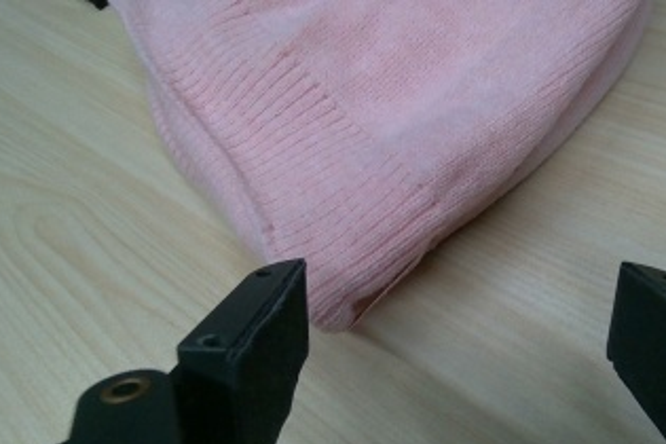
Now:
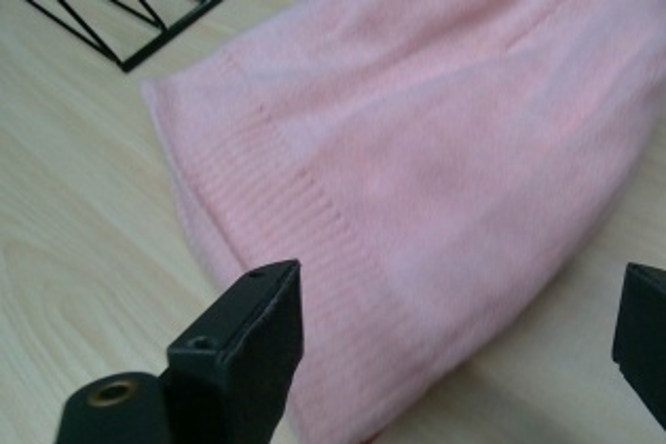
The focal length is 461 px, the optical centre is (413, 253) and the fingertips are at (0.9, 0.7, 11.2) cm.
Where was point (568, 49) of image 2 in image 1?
out of view
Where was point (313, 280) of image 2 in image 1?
[300, 158]
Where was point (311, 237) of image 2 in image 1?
[297, 119]
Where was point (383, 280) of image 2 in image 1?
[376, 146]
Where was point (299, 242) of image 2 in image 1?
[284, 124]
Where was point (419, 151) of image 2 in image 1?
[408, 22]
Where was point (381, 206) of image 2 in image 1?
[371, 83]
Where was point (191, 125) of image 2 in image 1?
[165, 25]
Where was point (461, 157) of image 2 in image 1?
[454, 23]
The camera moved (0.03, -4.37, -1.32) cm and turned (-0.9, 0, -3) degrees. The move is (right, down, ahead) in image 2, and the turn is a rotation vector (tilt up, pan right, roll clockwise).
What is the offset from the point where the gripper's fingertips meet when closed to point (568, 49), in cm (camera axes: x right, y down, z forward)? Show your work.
Same point in image 1: out of view, so can't triangulate
Depth ≈ 17.1 cm
Right of the camera = (x − centre x) × depth / focal length = (568 − 413) × 17.1 / 461 = 5.7 cm
Down from the camera = (y − centre y) × depth / focal length = (49 − 253) × 17.1 / 461 = -7.6 cm
Offset = (right, down, depth) − fingertips = (5.7, -7.6, 17.1) − (0.9, 0.7, 11.2) = (4.8, -8.3, 5.9) cm
Between the fingers? no
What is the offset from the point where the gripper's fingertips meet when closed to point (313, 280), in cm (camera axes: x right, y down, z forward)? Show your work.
Same point in image 1: (300, 158)
Lens distortion: small
Corrected for the turn = (300, 158) rotated by (0.9, 0, 3) degrees = (305, 145)
Parallax in y = 145 − 280 = -135 px
Pixels from centre = 145 − 253 = -108 px
Depth = (focal length × move down − pixels from centre × move ahead) / parallax = (461 × (-4.37) − (-108) × (-1.32)) / (-135) = (-2014.57 − 142.56) / (-135) = -2157.13 / (-135) = 16.0 cm
Right of the camera = (x − centre x) × depth / focal length = (313 − 413) × 16.0 / 461 = -3.5 cm
Down from the camera = (y − centre y) × depth / focal length = (280 − 253) × 16.0 / 461 = 0.9 cm
Offset = (right, down, depth) − fingertips = (-3.5, 0.9, 16.0) − (0.9, 0.7, 11.2) = (-4.4, 0.2, 4.8) cm
Between the fingers? no
